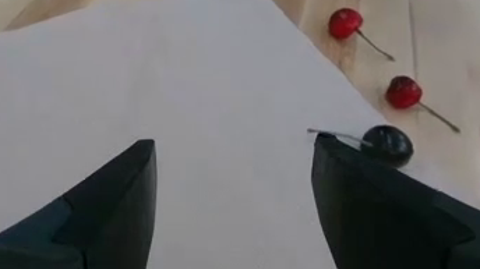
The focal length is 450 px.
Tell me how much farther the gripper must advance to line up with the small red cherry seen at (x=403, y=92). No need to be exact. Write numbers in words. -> Seventeen centimetres.
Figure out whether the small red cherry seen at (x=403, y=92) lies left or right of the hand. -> Right.
